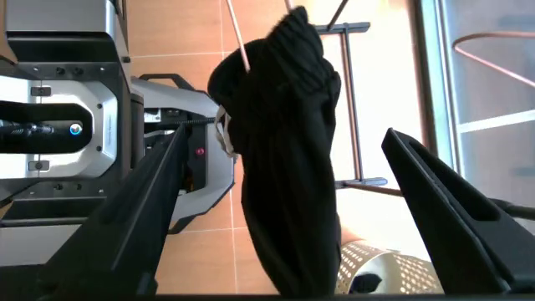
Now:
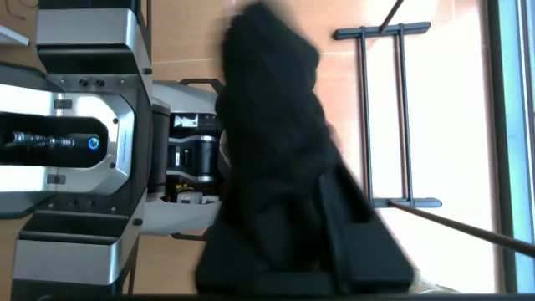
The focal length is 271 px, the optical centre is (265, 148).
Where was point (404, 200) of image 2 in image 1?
[356, 180]
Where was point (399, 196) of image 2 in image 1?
[353, 177]
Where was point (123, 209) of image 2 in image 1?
[111, 190]
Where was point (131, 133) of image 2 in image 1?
[116, 118]
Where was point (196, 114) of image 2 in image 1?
[159, 109]
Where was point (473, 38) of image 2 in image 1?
[405, 36]
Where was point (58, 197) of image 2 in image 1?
[40, 184]
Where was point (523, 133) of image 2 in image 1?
[447, 117]
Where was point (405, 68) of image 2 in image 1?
[350, 62]
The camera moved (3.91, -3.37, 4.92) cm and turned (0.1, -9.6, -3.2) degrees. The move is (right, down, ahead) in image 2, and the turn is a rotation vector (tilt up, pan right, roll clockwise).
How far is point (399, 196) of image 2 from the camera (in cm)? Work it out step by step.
Match in image 1: (353, 177)
Lens distortion: small
Corrected for the turn = (353, 177) rotated by (-0.1, 9.6, 3.2) degrees = (405, 186)
Parallax in y = 186 − 196 = -10 px
Pixels from centre = 186 − 148 = 38 px
Depth = (focal length × move down − pixels from centre × move ahead) / parallax = (271 × (-3.37) − 38 × 4.92) / (-10) = (-913.27 − 186.96) / (-10) = -1100.23 / (-10) = 110.0 cm
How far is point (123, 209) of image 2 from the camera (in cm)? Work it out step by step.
Match in image 1: (111, 190)
Lens distortion: small
Corrected for the turn = (111, 190) rotated by (-0.1, 9.6, 3.2) degrees = (164, 180)
Parallax in x = 164 − 123 = 41 px
Pixels from centre = 164 − 265 = -101 px
Depth = (focal length × move right − pixels from centre × move ahead) / parallax = (271 × 3.91 − (-101) × 4.92) / 41 = (1059.61 − (-496.92)) / 41 = 1556.53 / 41 = 38.0 cm
